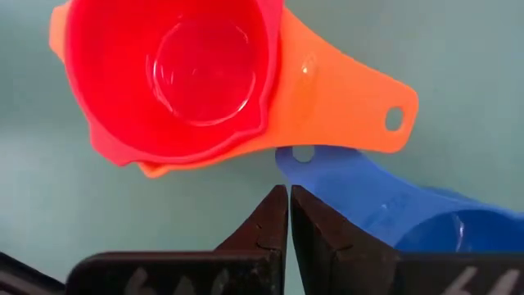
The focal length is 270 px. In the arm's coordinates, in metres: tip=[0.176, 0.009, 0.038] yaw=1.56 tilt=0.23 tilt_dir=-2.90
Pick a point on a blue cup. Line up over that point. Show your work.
Blue cup: pixel (409, 215)
Where the gripper would land: (286, 172)
Offset right in the picture ≈ 0.051 m
Offset up in the picture ≈ -0.008 m
Picture right, in the arm's axes = (cos(yaw), sin(yaw)) = (cos(1.56), sin(1.56)) = (0.011, 1.000)
Picture up, in the arm's axes = (-sin(yaw), cos(yaw)) = (-1.000, 0.011)
Move = offset right × picture right + offset up × picture up = 0.051 × (0.011, 1.000) + (-0.008) × (-1.000, 0.011) = (0.009, 0.051) m
New position = tip + move = (0.176, 0.009) + (0.009, 0.051) = (0.185, 0.060) m
Length of the move = √(0.009² + 0.051²) = 0.052 m
Lined up before moving (within 0.02 m)? 0.052 ≥ 0.02, so no
